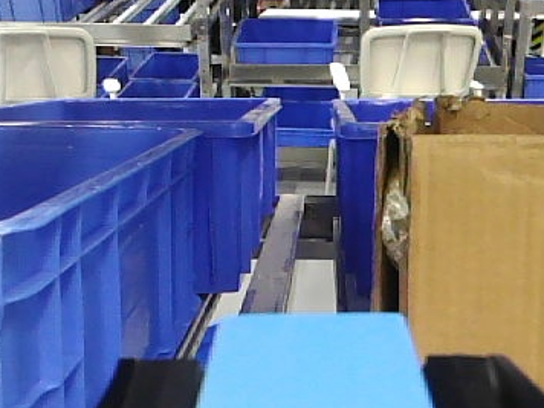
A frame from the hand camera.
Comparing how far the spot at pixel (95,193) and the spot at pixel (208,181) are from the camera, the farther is the spot at pixel (208,181).
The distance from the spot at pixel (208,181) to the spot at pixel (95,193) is 351 mm.
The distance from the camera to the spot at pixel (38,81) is 2260 mm.
